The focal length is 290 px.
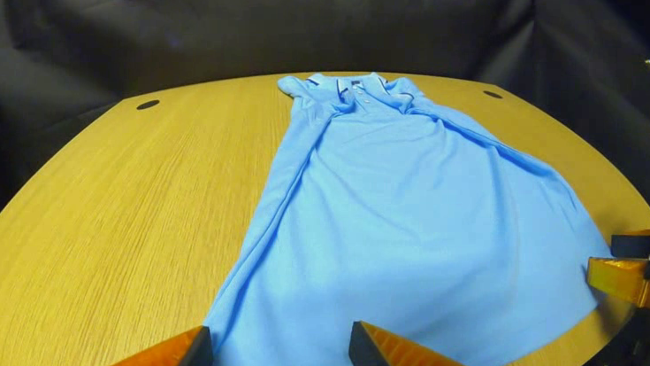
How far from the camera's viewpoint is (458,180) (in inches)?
10.28

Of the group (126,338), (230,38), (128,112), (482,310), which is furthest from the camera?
(230,38)

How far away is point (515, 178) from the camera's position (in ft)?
0.865

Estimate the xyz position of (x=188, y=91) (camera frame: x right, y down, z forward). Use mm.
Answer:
(-290, -240, 548)

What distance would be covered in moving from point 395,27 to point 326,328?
0.721m

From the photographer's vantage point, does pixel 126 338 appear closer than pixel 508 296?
Yes

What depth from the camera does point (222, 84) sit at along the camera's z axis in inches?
22.66

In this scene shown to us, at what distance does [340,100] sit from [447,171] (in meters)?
0.219

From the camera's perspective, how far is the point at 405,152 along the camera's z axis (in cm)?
29.8

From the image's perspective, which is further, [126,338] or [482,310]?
[482,310]

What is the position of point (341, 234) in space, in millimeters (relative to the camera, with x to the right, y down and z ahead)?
(13, 42, 201)

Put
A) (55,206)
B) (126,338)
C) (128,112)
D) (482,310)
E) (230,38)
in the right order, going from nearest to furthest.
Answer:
(126,338)
(482,310)
(55,206)
(128,112)
(230,38)

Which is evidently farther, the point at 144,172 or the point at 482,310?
the point at 144,172

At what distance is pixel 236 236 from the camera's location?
197 millimetres

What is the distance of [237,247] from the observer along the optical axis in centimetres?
18.8

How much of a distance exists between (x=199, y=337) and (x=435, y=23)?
2.710 feet

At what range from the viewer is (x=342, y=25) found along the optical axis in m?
0.573

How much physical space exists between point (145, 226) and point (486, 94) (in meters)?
0.745

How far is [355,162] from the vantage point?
27.9cm

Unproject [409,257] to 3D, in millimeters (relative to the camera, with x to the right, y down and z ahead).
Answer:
(60, 56, 183)

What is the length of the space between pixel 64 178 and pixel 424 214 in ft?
1.441

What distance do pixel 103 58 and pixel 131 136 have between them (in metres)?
0.381

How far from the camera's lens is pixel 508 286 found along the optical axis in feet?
0.515
